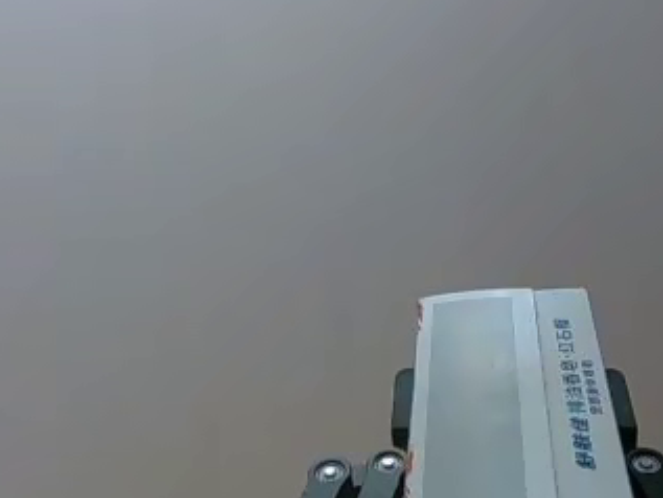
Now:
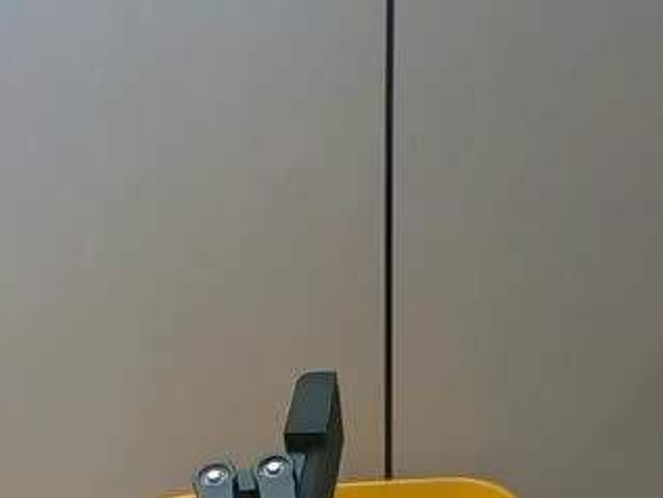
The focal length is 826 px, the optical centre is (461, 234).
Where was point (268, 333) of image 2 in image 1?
out of view
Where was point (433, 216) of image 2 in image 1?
out of view
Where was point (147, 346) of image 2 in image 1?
out of view
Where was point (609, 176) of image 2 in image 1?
out of view
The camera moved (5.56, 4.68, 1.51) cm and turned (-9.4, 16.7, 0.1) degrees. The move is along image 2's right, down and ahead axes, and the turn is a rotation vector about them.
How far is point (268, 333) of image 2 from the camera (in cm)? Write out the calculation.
Same point in image 1: out of view, so can't triangulate
Depth ~ 43.1 cm
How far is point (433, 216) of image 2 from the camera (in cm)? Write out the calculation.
Same point in image 1: out of view, so can't triangulate
Depth ~ 43.4 cm
